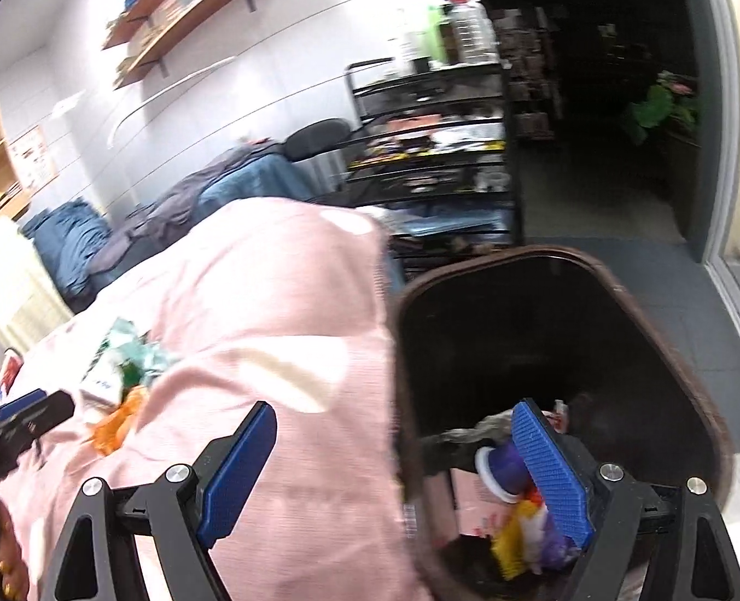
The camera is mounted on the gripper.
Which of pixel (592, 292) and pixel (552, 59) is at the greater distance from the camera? pixel (552, 59)
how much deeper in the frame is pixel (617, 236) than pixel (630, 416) around 1.079 metres
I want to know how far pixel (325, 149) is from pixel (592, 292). around 1.175 metres
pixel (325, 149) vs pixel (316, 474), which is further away pixel (325, 149)
